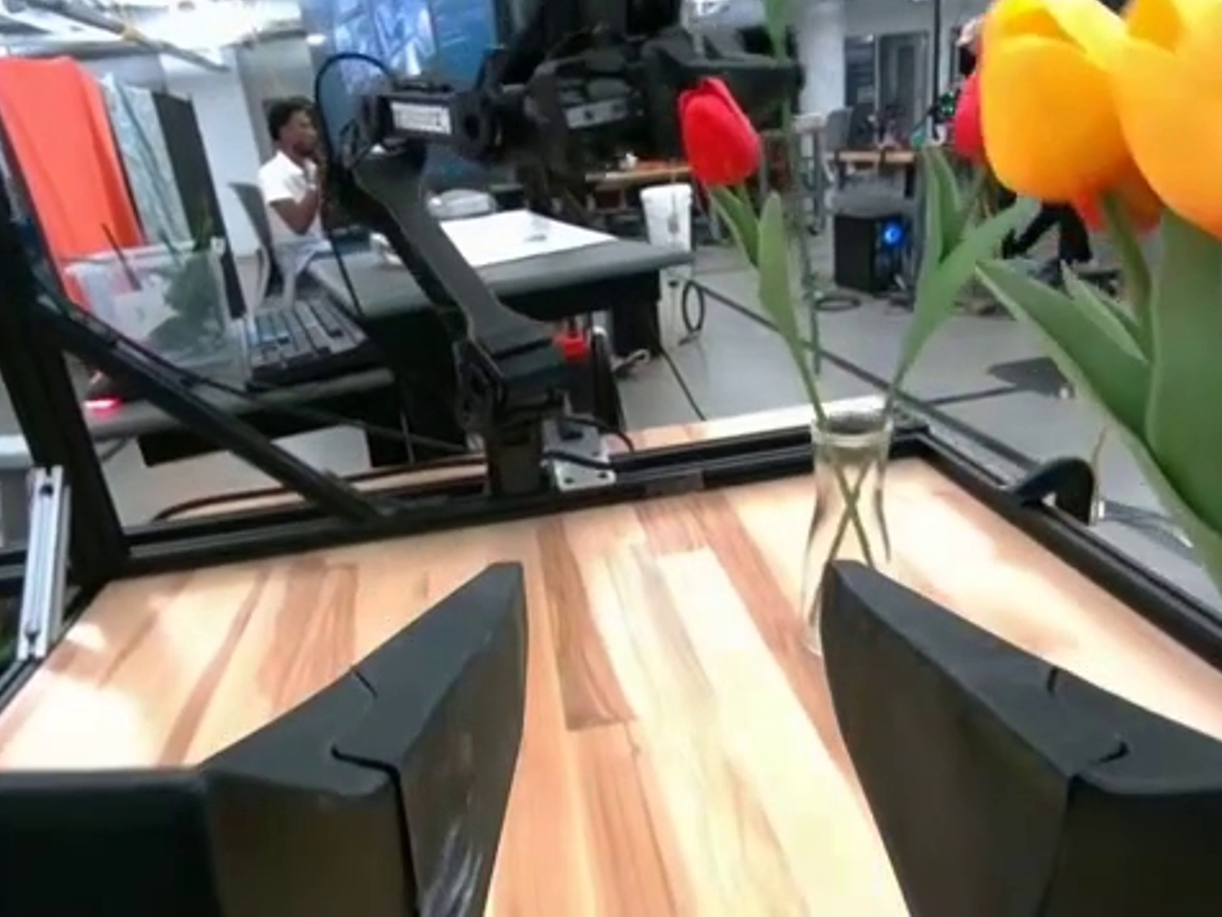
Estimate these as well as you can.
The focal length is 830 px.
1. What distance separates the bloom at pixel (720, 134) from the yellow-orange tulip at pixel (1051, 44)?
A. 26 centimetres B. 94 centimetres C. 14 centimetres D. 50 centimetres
A
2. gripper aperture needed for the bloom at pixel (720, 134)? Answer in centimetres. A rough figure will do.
3 centimetres
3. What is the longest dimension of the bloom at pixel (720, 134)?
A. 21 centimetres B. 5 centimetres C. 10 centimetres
B
